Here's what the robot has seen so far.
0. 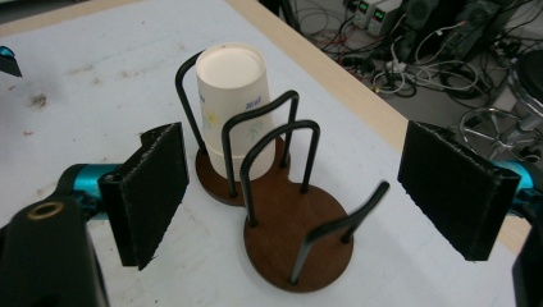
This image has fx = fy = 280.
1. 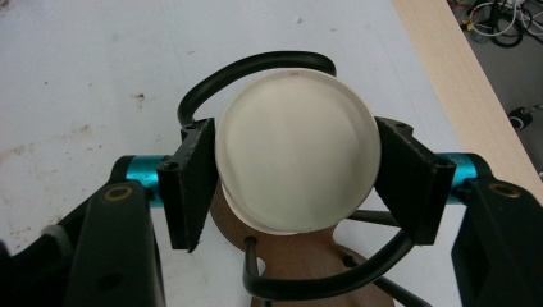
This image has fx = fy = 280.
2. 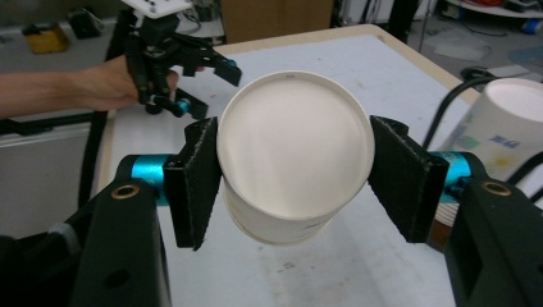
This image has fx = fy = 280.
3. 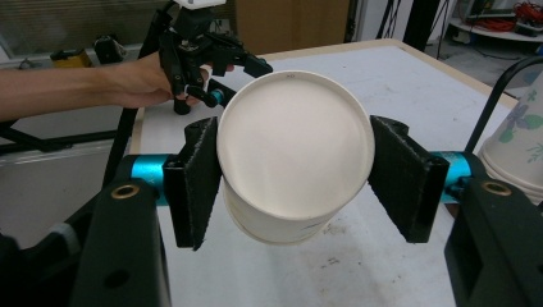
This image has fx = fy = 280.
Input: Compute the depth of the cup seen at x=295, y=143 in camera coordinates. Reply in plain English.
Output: The cup seen at x=295, y=143 appears at a camera distance of 10 centimetres.
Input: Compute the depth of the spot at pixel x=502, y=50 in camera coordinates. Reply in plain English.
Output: Relative to the camera, the spot at pixel x=502, y=50 sits at a depth of 220 centimetres.
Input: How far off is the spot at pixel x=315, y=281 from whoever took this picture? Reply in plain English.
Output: The spot at pixel x=315, y=281 appears at a camera distance of 21 centimetres.
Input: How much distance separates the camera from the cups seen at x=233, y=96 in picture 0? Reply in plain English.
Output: The depth of the cups seen at x=233, y=96 in picture 0 is 21 centimetres.
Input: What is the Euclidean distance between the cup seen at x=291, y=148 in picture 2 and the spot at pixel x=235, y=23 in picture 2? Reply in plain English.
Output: Taking depth into account, the cup seen at x=291, y=148 in picture 2 and the spot at pixel x=235, y=23 in picture 2 are 182 centimetres apart.
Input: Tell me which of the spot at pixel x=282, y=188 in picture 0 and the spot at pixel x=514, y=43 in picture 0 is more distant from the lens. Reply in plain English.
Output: Between the spot at pixel x=282, y=188 in picture 0 and the spot at pixel x=514, y=43 in picture 0, the one lying at greater depth is the spot at pixel x=514, y=43 in picture 0.
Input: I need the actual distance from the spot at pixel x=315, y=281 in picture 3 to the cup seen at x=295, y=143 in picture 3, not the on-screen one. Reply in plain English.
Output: Between the spot at pixel x=315, y=281 in picture 3 and the cup seen at x=295, y=143 in picture 3, the distance is 15 centimetres.
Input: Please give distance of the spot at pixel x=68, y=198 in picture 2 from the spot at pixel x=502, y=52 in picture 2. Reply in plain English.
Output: As the crow flies, the spot at pixel x=68, y=198 in picture 2 to the spot at pixel x=502, y=52 in picture 2 is 262 centimetres.
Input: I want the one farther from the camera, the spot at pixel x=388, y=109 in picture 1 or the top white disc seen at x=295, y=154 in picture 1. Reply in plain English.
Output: Of the spot at pixel x=388, y=109 in picture 1 and the top white disc seen at x=295, y=154 in picture 1, the one farther from the camera is the spot at pixel x=388, y=109 in picture 1.
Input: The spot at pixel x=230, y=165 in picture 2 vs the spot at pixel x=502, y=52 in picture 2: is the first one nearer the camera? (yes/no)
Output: yes
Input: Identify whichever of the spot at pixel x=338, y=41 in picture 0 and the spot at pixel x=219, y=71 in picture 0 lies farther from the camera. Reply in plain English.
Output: As for the spot at pixel x=338, y=41 in picture 0 and the spot at pixel x=219, y=71 in picture 0, the farther away is the spot at pixel x=338, y=41 in picture 0.
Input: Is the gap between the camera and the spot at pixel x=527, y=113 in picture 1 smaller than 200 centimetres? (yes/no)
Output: yes
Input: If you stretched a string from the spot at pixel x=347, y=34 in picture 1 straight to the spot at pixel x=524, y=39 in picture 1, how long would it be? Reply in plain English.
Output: Straight-line distance, the spot at pixel x=347, y=34 in picture 1 to the spot at pixel x=524, y=39 in picture 1: 121 centimetres.
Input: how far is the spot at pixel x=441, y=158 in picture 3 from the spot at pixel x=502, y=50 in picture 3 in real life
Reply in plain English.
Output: Taking depth into account, the spot at pixel x=502, y=50 in picture 3 and the spot at pixel x=441, y=158 in picture 3 are 290 centimetres apart.
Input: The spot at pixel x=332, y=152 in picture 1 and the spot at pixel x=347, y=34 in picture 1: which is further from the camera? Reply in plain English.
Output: Of the two, the spot at pixel x=332, y=152 in picture 1 and the spot at pixel x=347, y=34 in picture 1, the farther is the spot at pixel x=347, y=34 in picture 1.
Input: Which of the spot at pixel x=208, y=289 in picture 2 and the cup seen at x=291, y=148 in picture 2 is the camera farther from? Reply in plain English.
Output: Ranking the spot at pixel x=208, y=289 in picture 2 and the cup seen at x=291, y=148 in picture 2 by depth, the farther comes out as the spot at pixel x=208, y=289 in picture 2.
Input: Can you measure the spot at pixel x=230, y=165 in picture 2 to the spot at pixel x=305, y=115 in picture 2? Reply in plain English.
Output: The spot at pixel x=230, y=165 in picture 2 and the spot at pixel x=305, y=115 in picture 2 are 3 centimetres apart.
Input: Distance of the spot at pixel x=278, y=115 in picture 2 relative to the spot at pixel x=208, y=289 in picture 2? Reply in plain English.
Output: A string stretched from the spot at pixel x=208, y=289 in picture 2 to the spot at pixel x=278, y=115 in picture 2 would measure 19 centimetres.
